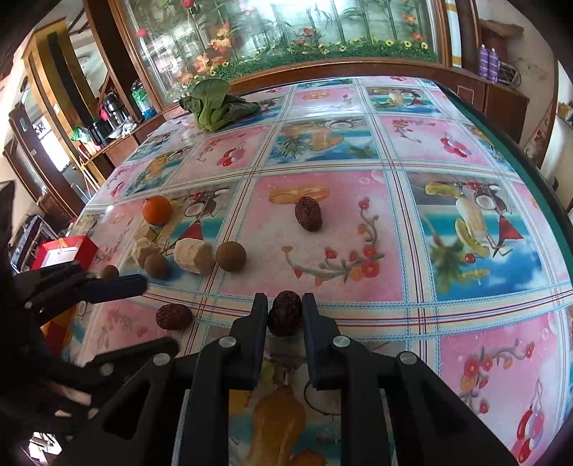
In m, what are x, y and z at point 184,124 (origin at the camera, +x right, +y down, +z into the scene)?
(-0.264, -0.310, 0.480)

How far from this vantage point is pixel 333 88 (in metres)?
0.360

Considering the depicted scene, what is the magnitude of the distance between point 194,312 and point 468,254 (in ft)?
0.656

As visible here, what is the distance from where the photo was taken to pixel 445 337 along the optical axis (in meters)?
0.092

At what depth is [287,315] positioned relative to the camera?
11.1 centimetres

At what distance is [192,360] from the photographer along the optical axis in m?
0.069

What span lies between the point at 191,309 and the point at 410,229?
0.557ft

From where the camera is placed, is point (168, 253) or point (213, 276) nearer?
point (213, 276)

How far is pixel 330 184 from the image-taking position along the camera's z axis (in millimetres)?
190

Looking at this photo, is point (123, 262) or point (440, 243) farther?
point (123, 262)

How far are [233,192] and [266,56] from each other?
3.869 ft

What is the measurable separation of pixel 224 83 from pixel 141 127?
124.8 cm

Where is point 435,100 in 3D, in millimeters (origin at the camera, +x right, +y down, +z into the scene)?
(283, -265, 274)

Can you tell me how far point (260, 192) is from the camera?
0.674 feet

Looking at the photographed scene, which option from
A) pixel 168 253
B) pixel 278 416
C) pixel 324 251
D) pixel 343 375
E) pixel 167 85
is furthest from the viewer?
pixel 167 85

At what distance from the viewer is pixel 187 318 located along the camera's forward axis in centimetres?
13.3

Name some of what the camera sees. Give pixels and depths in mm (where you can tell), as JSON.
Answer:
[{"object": "leafy green vegetable", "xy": [214, 106], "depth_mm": 327}, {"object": "red tray", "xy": [85, 247]}, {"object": "dark wrinkled date", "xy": [285, 313], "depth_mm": 111}, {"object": "tablecloth", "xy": [465, 151]}]

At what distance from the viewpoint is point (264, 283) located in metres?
0.145
